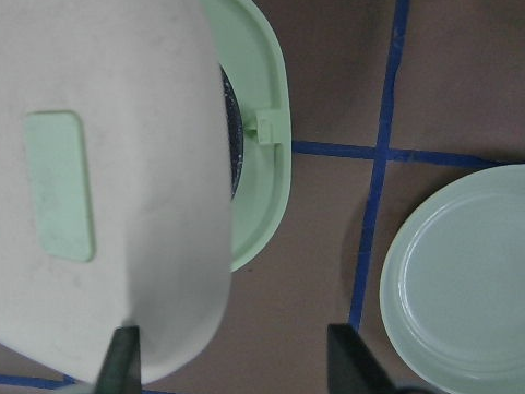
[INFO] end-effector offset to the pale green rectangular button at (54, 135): left: 0.054 m, then up: 0.069 m, then back: 0.002 m
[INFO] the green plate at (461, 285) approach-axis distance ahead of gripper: 0.249 m
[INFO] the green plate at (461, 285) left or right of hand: right
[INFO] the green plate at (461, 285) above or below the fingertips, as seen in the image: above
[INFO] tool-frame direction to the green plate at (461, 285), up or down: down
